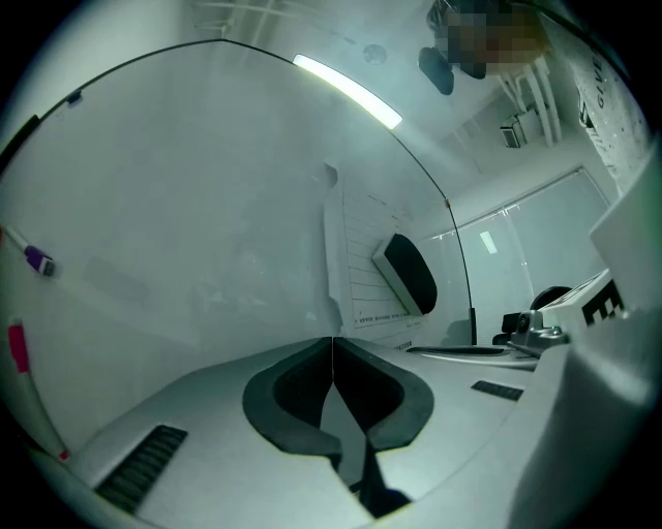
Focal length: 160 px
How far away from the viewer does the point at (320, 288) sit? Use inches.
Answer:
Approximately 5.5 inches.
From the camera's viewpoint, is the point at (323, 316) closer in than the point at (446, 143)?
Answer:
Yes
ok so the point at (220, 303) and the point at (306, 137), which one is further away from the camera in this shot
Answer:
The point at (306, 137) is the farther one.
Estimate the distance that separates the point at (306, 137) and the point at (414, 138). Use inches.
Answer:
Looks like 91.9 inches.
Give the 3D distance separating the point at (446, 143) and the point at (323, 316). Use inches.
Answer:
It's about 101.4 inches.
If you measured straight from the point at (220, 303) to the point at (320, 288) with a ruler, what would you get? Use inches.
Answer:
It comes to 3.2 inches.
